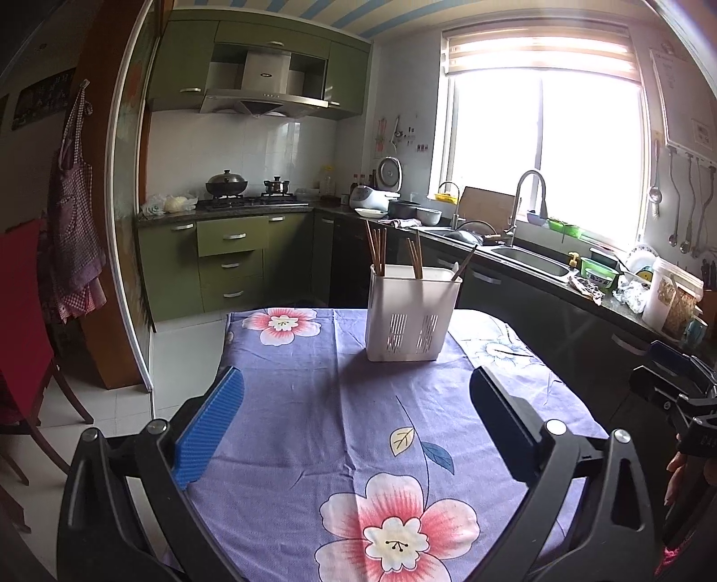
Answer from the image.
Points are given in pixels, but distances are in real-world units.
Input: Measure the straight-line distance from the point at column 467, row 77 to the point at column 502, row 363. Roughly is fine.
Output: Roughly 2.0 meters.
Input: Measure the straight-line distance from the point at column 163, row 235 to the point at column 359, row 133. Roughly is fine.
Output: Roughly 1.8 meters.
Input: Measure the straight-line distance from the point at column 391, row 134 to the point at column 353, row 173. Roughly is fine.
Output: Roughly 0.5 meters.
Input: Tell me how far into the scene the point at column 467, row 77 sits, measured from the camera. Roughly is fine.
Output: Roughly 1.4 meters.
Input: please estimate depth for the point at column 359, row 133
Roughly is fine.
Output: Roughly 2.1 meters.
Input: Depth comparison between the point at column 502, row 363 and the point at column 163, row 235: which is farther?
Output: The point at column 163, row 235.
